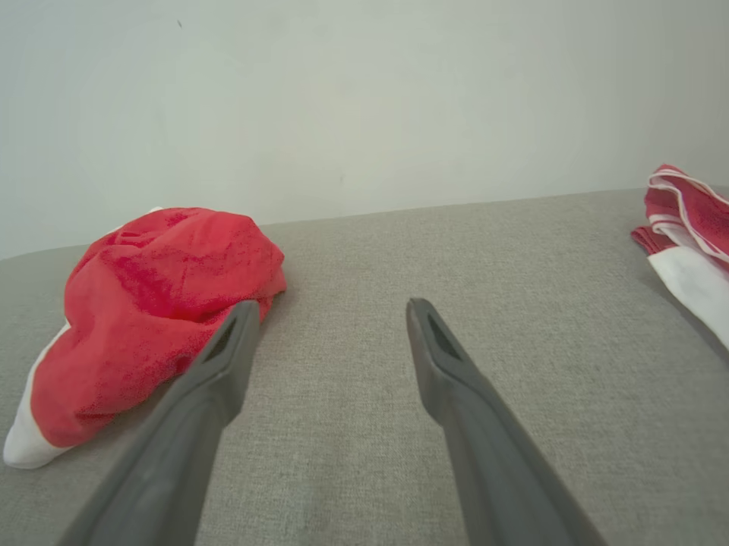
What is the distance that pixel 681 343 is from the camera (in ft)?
0.674

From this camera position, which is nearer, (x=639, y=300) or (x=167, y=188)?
(x=639, y=300)

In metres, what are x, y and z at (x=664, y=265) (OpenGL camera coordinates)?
(0.188, 0.004, -0.237)

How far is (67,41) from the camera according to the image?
0.541 metres

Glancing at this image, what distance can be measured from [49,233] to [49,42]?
13.83 inches

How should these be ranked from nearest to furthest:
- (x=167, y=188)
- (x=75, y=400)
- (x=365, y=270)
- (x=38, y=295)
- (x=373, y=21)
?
(x=75, y=400) < (x=365, y=270) < (x=38, y=295) < (x=373, y=21) < (x=167, y=188)

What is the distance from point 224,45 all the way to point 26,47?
0.328 meters

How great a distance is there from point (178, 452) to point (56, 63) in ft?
2.466

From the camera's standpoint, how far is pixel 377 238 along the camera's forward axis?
366 mm

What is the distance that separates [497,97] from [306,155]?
28.0 centimetres

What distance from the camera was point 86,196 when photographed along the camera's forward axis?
0.659 m

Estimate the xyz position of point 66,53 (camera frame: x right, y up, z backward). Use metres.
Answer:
(-0.450, 0.334, -0.548)

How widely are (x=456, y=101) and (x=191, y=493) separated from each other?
1.858ft

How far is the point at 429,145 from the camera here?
563mm

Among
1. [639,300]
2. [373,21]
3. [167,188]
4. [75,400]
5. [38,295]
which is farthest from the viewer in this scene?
[167,188]

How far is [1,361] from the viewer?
10.49 inches

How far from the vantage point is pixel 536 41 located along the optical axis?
1.608 feet

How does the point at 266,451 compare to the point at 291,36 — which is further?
the point at 291,36

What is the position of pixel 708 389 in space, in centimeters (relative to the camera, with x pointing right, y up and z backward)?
(16.9, -5.7, -18.0)

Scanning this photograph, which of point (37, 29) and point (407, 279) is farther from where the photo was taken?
point (37, 29)

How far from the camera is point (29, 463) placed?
7.20 inches

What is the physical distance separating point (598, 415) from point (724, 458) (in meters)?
0.049

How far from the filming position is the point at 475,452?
66 mm
